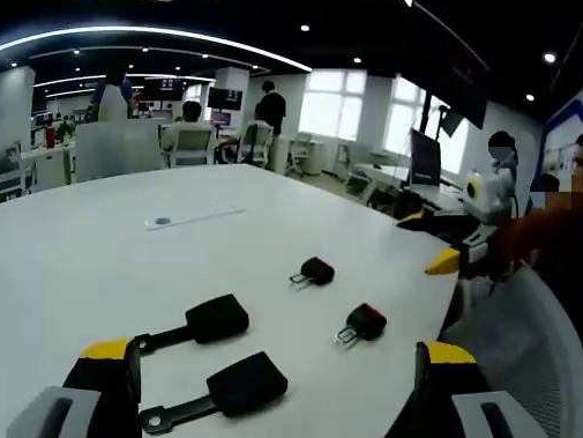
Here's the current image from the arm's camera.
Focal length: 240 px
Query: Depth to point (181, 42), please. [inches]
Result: 149.5 inches.
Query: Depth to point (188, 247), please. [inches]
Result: 18.3 inches.
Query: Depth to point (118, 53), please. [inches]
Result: 137.6 inches.
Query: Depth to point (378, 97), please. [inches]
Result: 165.0 inches.
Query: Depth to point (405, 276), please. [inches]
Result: 19.0 inches.
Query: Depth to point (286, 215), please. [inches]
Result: 27.9 inches.
